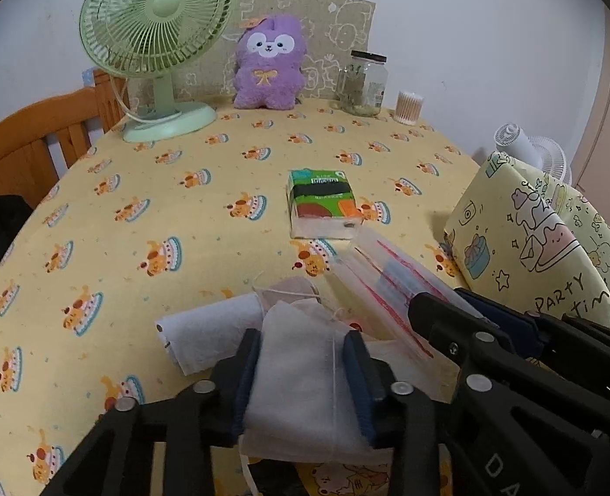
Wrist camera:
Is the spot at pixel (479, 141) nearer to the camera than the spot at pixel (177, 60), or the other way round?
spot at pixel (177, 60)
Which is at less depth: the spot at pixel (365, 417) or the spot at pixel (346, 105)?
spot at pixel (365, 417)
Which is the far one, the spot at pixel (140, 216) or the spot at pixel (308, 441)?
spot at pixel (140, 216)
Can you estimate how far the spot at pixel (177, 60) is from the spot at pixel (121, 120), in inches? A rough figure will do. Leave out the unit.
11
Tell me the distance from the camera to the spot at pixel (121, 120). Measure in inches. A rough figure will do. Leave out the unit.
17
